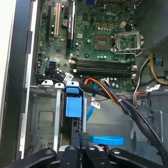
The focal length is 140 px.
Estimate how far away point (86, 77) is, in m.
0.32
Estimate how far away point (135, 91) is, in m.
0.33
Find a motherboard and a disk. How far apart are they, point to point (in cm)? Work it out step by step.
Motherboard: at (99, 38), depth ≈ 35.3 cm
Disk: at (72, 106), depth ≈ 18.5 cm
Offset in the image plane ≈ 16.4 cm
Depth offset = 35.3 − 18.5 = 16.8 cm
Straight-line distance = √(offset in the image plane² + depth offset²) = √(16.4² + 16.8²) = 23.5 cm
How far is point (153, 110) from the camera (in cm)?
27.2
